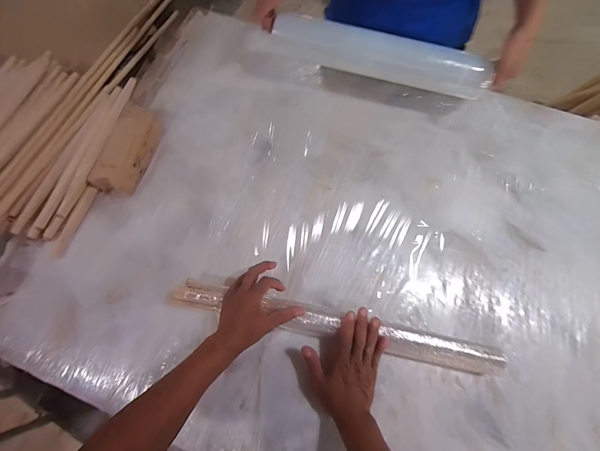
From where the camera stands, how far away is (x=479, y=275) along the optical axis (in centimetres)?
62.5

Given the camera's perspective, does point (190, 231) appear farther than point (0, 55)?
No

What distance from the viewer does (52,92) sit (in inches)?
25.92

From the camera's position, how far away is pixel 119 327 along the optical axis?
578mm

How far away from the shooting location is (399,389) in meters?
0.555

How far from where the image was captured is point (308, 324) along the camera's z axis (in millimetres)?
547

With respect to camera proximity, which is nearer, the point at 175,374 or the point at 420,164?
the point at 175,374

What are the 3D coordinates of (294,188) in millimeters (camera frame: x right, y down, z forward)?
(-13, -87, 662)

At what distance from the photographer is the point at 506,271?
63.0 cm

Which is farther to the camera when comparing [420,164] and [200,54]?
[200,54]

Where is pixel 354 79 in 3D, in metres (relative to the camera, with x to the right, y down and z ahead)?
(0.150, -0.399, 0.777)

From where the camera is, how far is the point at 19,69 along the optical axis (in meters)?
0.684

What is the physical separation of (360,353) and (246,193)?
0.401 m

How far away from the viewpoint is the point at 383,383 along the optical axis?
0.557m

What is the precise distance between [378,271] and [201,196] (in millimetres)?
430

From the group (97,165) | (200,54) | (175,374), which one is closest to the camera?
(175,374)

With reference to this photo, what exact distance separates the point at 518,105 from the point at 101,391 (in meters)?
1.145

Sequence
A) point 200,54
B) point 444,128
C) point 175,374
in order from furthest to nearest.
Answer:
point 200,54
point 444,128
point 175,374

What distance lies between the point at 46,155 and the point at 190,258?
0.399 m

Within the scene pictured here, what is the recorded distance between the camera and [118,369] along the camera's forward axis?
0.558m

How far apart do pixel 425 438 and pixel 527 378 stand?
0.739 feet

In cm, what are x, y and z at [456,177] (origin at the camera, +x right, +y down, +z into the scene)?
(36.4, -11.3, 67.6)

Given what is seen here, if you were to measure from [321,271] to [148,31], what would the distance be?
32.14 inches
